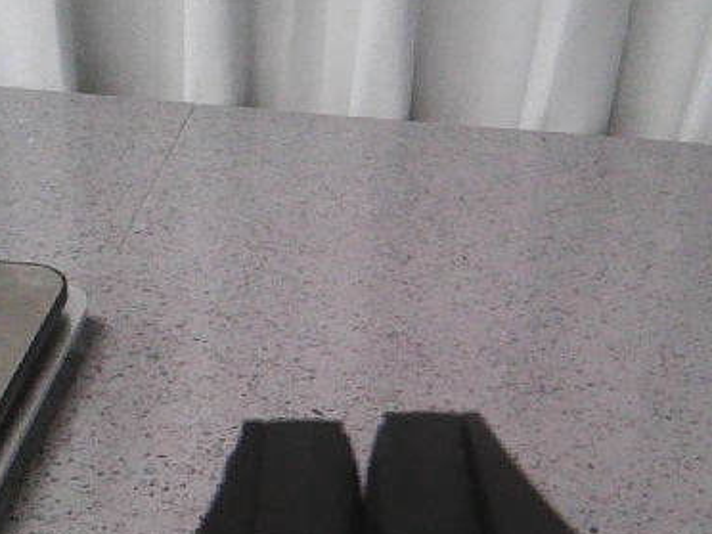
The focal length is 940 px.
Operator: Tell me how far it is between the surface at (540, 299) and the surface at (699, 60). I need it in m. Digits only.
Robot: 0.314
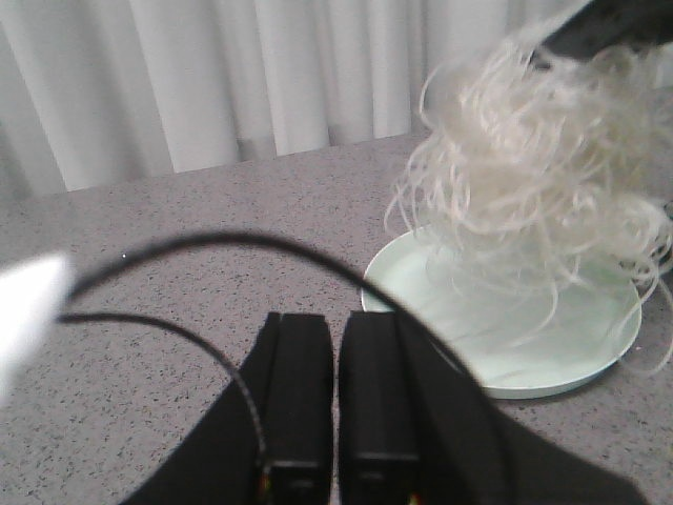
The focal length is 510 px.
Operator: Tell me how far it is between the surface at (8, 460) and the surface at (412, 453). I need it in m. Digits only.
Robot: 0.330
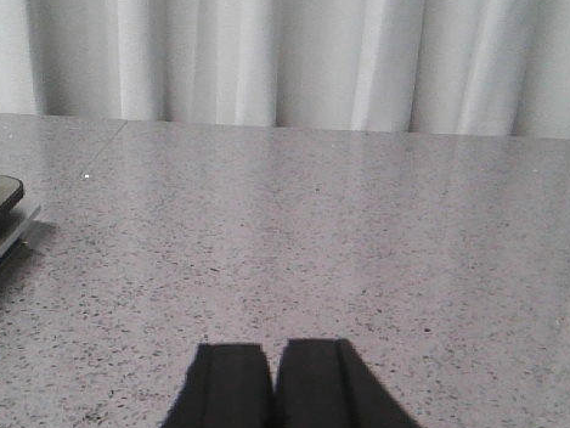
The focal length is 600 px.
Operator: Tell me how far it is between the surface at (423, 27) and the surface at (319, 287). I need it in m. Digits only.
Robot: 0.452
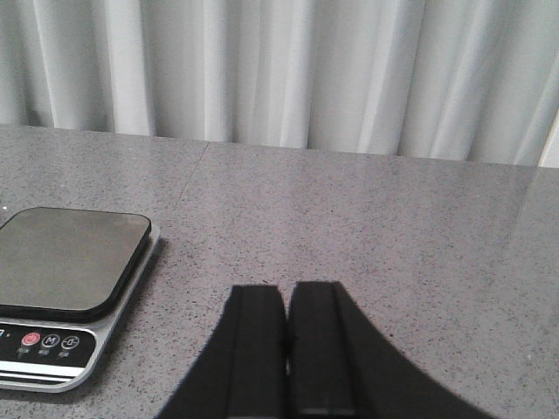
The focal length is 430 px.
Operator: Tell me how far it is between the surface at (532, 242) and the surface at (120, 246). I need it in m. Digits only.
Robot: 0.468
